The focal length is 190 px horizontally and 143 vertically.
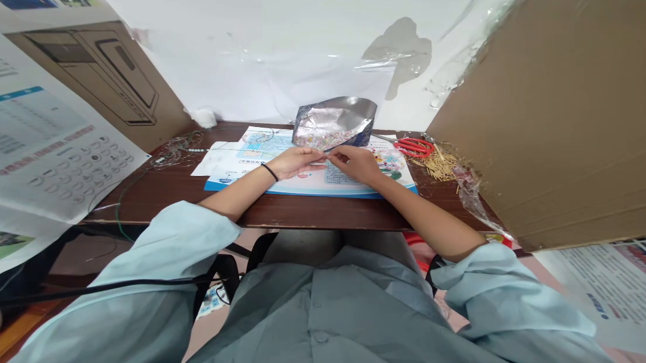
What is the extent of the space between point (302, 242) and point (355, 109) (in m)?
0.474

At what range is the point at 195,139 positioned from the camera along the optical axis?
48.5 centimetres

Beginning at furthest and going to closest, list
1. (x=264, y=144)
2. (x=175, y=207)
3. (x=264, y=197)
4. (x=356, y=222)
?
(x=264, y=144)
(x=264, y=197)
(x=356, y=222)
(x=175, y=207)

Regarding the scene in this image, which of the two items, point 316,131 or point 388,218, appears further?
point 316,131

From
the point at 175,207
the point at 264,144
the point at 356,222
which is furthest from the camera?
the point at 264,144

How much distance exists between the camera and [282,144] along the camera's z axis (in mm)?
483

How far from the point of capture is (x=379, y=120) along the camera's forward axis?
1.728 ft

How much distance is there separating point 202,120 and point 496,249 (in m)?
0.691

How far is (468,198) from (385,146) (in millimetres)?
244

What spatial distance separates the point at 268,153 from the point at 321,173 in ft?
0.496

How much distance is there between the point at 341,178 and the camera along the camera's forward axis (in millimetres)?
397

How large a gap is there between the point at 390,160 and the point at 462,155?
0.170 metres

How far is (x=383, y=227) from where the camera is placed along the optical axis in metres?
0.326

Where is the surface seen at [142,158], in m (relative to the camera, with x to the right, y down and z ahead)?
(-0.390, -0.067, 0.426)

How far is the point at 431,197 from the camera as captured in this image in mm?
373

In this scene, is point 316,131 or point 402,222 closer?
point 402,222

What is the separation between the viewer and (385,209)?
35.0 cm

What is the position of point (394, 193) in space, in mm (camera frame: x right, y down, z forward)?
(124, 28, 316)

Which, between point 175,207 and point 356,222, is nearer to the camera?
point 175,207

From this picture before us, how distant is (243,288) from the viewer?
18.14 inches

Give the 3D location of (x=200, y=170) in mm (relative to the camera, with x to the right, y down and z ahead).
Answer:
(-257, -32, 408)

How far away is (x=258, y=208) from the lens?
0.345 meters

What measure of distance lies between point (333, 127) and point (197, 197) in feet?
1.243
